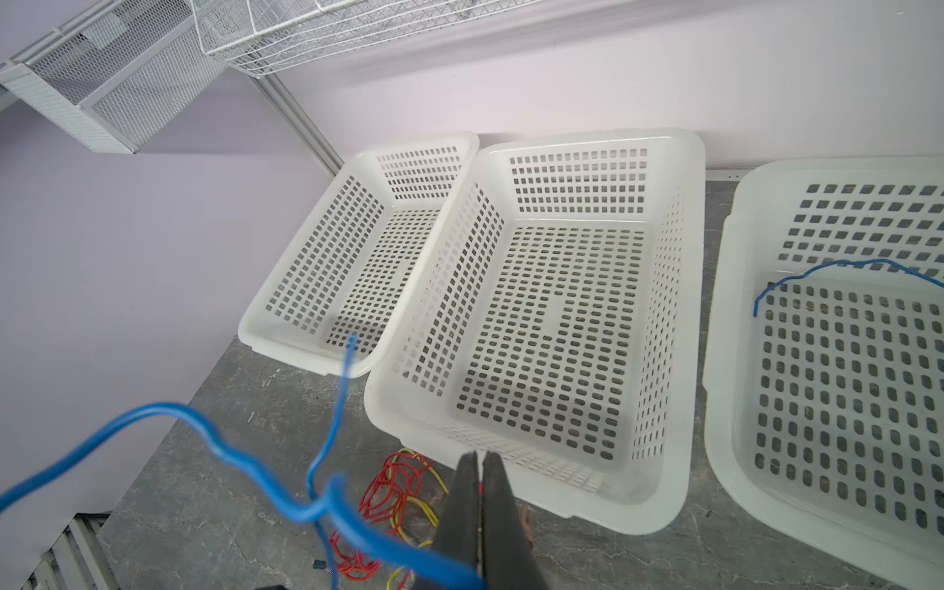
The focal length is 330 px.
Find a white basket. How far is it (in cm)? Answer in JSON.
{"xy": [824, 373], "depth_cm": 27.9}
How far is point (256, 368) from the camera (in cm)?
54.8
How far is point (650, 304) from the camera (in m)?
0.346
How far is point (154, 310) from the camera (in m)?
0.554
